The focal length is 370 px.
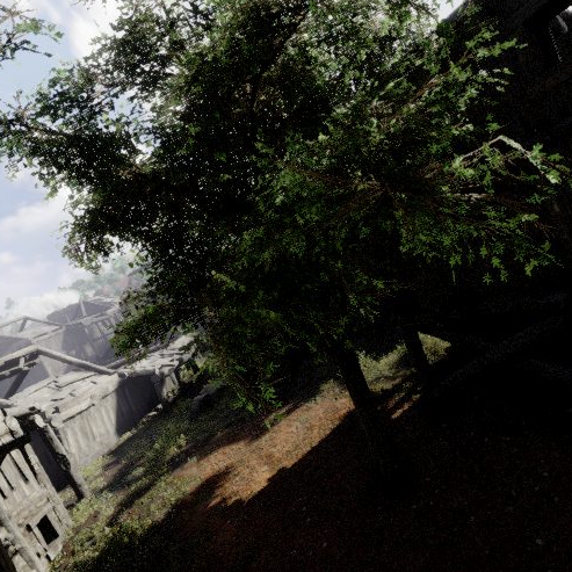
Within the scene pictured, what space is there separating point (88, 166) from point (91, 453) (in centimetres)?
1797

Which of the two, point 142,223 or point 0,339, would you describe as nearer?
point 142,223

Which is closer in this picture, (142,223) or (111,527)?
(142,223)

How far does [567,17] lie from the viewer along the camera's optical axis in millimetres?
9413

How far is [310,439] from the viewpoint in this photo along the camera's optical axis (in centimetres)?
1265

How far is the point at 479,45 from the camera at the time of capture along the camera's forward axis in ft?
21.7

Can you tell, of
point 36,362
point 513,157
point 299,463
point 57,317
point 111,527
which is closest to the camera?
point 513,157

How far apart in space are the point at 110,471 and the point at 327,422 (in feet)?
35.1

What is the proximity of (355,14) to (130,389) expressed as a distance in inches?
936

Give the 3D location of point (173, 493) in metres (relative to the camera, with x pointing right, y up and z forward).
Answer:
(-3.72, -6.88, 12.89)

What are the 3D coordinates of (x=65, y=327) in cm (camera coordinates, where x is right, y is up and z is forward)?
(-2706, -502, 4720)

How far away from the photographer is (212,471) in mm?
13327

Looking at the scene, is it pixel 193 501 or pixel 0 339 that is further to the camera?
pixel 0 339

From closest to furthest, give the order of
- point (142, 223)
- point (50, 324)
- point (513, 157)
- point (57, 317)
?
point (513, 157)
point (142, 223)
point (50, 324)
point (57, 317)

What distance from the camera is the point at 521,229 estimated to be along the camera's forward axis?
7131mm

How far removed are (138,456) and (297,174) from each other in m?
17.5

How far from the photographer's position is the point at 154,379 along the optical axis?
22606mm

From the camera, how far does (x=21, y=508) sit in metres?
11.9

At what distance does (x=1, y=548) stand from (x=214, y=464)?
6.84 meters

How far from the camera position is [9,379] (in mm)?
43528

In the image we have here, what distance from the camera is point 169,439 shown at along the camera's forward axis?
54.2 ft

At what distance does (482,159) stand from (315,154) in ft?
16.8

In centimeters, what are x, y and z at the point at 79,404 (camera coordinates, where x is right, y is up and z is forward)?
(-1044, -596, 1962)
